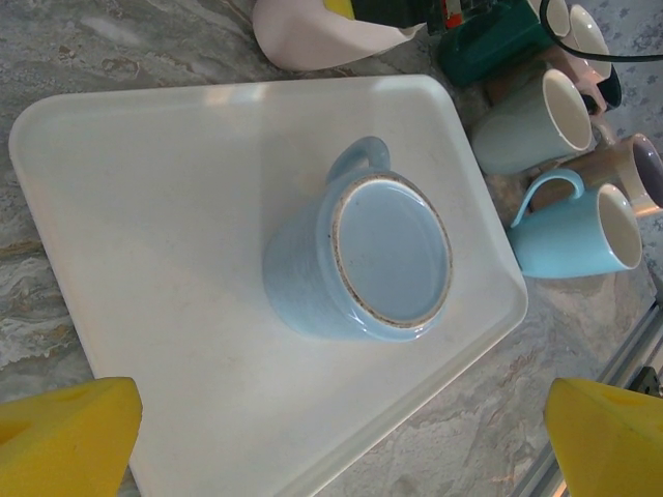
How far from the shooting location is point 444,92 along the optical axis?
1.388 feet

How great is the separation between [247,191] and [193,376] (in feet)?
0.41

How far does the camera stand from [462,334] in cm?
37.0

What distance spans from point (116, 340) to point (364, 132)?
0.831ft

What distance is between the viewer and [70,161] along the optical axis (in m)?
0.23

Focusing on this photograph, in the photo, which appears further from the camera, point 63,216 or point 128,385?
point 63,216

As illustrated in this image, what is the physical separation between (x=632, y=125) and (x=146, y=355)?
802mm

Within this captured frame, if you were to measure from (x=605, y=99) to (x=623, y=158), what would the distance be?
15.8cm

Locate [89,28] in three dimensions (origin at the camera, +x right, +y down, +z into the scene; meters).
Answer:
(-0.154, -0.138, 0.251)

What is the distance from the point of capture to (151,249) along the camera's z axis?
0.24 meters

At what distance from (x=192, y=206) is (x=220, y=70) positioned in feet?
0.36

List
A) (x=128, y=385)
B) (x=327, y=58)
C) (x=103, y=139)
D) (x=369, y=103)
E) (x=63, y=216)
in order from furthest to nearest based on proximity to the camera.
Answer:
(x=369, y=103)
(x=327, y=58)
(x=103, y=139)
(x=63, y=216)
(x=128, y=385)

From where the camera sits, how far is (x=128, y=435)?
90 mm

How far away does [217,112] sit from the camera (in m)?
0.28

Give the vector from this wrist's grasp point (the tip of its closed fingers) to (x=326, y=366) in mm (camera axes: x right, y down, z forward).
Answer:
(-8, 47, 193)

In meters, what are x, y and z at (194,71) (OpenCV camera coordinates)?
(-0.100, -0.125, 0.285)

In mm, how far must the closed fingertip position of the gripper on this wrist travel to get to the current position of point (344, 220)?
135

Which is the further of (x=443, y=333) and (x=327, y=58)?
(x=443, y=333)

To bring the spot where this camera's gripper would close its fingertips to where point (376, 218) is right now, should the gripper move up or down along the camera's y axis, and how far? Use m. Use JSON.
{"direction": "up", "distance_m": 0.052}

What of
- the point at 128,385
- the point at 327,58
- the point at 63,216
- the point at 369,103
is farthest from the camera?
the point at 369,103

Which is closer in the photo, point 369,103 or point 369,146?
point 369,146

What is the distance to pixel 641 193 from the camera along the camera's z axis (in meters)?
0.40

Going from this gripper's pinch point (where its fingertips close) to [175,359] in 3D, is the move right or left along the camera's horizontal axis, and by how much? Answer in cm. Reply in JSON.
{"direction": "left", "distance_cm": 9.3}

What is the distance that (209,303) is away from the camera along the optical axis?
0.25 meters

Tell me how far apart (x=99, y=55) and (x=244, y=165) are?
0.359 feet

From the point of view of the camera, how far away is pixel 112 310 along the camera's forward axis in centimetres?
22.0

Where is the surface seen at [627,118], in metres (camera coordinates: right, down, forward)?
(0.492, -0.221, 0.680)
